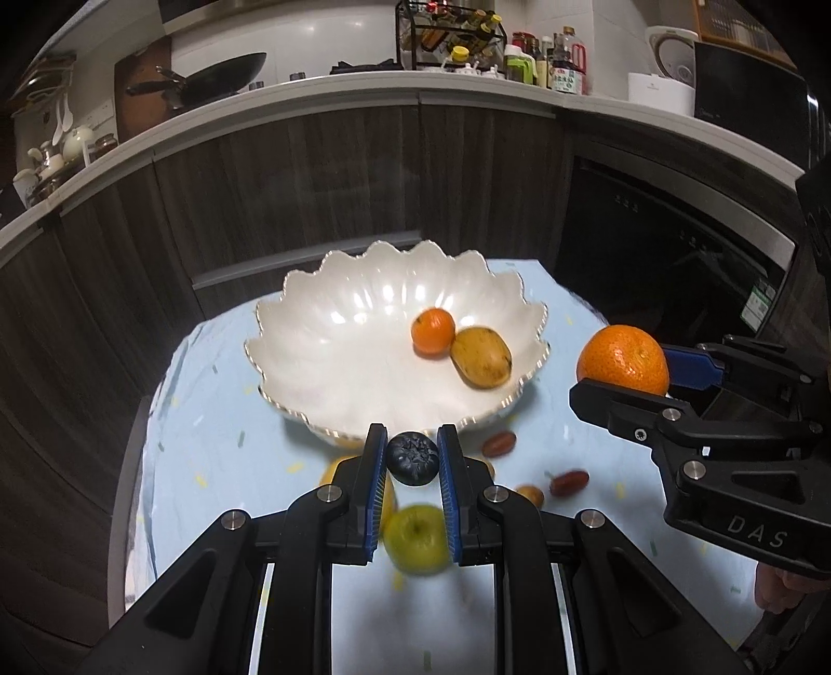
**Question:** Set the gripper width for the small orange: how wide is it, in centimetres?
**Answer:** 4.3 cm

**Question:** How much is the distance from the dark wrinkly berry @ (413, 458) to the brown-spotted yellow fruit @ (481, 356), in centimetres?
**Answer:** 18.3 cm

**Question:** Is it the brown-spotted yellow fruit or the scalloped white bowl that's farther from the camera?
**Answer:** The scalloped white bowl

